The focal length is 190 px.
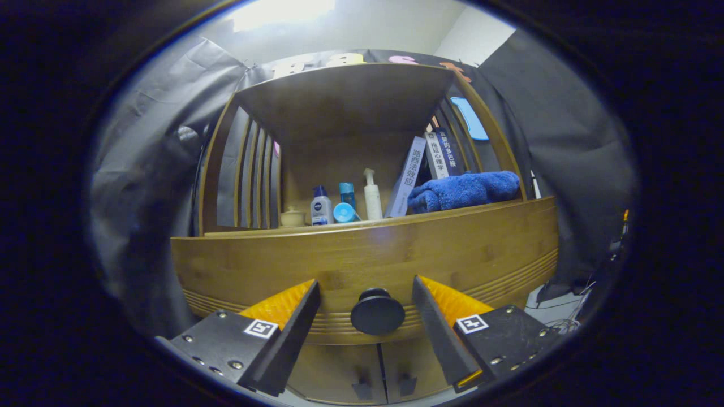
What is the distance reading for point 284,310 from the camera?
9.3 centimetres

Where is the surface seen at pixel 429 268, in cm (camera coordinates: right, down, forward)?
(6.8, 7.1, 18.3)

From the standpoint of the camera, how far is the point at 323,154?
1.980 feet

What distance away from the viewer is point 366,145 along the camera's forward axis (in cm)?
61.0

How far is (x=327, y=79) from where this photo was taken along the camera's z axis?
314 millimetres

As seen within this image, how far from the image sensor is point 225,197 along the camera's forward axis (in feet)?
1.78

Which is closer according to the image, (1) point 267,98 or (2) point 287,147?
(1) point 267,98

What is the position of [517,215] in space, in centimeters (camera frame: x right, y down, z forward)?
(21.9, 0.8, 20.0)

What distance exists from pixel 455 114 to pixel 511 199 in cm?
29.7

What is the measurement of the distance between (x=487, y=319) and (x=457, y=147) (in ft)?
1.47

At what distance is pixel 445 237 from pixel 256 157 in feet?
1.66

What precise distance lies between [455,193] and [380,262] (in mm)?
146

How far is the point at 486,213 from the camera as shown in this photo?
0.650 ft

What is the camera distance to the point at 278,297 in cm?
10.7

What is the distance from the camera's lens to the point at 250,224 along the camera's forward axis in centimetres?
37.2

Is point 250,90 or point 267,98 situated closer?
point 250,90

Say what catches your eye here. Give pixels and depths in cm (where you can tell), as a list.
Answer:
- white pump bottle [371, 196]: 52.4 cm
- round black knob [377, 312]
- blue bottle [348, 195]: 50.2 cm
- small cream jar [292, 216]: 46.9 cm
- blue cap [319, 191]: 50.0 cm
- blue towel [464, 191]: 23.1 cm
